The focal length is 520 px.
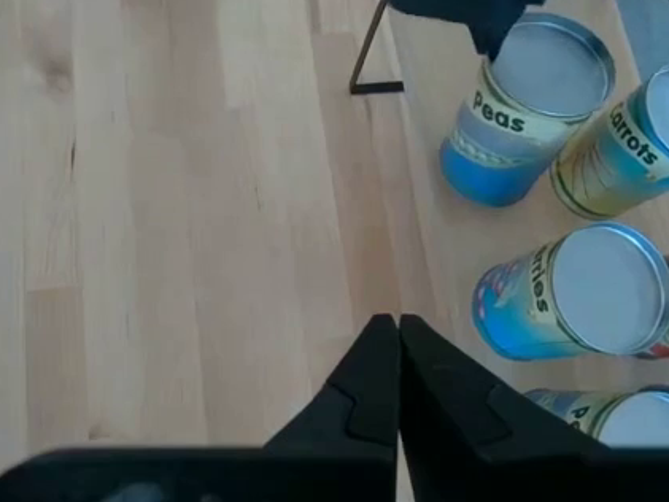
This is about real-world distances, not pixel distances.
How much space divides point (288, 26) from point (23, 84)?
267 mm

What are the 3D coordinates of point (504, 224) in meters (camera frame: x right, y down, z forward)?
(0.120, -0.018, 0.362)

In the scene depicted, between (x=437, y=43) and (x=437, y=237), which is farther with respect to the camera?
(x=437, y=43)

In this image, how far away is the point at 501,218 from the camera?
0.362m

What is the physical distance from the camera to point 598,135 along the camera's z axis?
32.8 centimetres

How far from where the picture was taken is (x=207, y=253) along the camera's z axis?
47.4 centimetres

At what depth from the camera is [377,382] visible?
73 mm

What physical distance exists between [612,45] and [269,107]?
12.27 inches

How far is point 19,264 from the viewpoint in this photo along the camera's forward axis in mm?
446

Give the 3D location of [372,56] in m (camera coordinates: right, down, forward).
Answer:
(0.041, -0.209, 0.551)

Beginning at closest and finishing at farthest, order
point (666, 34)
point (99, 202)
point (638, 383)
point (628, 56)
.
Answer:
1. point (638, 383)
2. point (628, 56)
3. point (99, 202)
4. point (666, 34)

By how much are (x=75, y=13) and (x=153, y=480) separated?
0.596m

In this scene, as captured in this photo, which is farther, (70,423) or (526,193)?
(70,423)

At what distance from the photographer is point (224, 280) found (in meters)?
0.471

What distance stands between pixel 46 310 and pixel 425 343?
0.442m

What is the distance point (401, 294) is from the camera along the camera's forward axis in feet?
1.619

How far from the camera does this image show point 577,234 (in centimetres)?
26.2

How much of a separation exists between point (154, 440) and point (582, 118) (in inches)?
15.63

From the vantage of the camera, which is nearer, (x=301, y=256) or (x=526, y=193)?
(x=526, y=193)

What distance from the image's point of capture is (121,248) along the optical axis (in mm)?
463

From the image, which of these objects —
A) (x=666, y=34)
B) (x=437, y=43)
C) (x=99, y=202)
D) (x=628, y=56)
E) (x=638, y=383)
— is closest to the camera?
(x=638, y=383)

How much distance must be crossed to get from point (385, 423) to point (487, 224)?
31.7 cm

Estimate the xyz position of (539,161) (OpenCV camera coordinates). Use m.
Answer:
(0.118, -0.052, 0.295)
